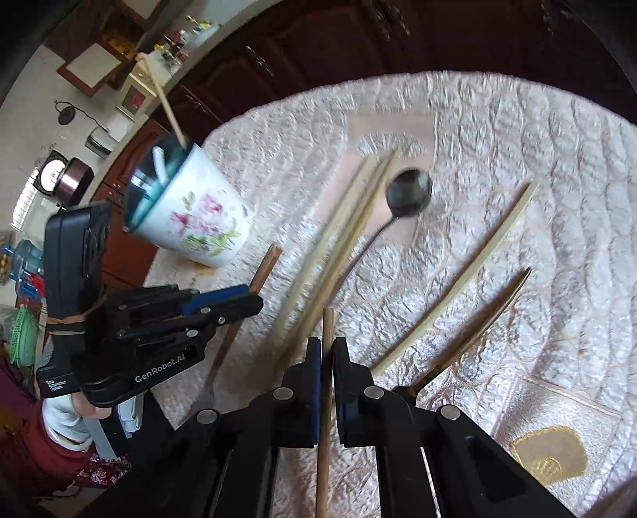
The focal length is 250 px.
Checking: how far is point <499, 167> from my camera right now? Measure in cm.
13.9 cm from the camera.
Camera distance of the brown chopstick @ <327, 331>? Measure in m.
Its depth is about 0.127 m.
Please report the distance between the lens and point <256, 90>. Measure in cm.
That's 65.6 cm.
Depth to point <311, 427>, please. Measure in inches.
It's 2.7 in away.
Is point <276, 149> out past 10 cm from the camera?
yes
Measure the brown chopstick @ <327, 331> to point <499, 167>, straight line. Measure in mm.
Estimated: 179 mm.
